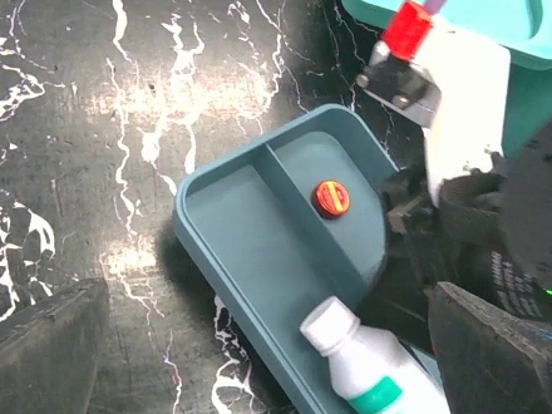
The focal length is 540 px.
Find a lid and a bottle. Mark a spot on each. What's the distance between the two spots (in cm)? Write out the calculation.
Lid: pixel (330, 324), depth ≈ 30.1 cm
Bottle: pixel (383, 382), depth ≈ 28.8 cm
Offset across the image ≈ 3.9 cm
Depth offset = 30.1 - 28.8 = 1.3 cm
Distance = √(offset across the image² + depth offset²) = √(3.9² + 1.3²) = 4.1 cm
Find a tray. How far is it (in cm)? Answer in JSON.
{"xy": [279, 256], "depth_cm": 34.7}
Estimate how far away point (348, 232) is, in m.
0.376
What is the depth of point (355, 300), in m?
0.345
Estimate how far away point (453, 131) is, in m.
0.229
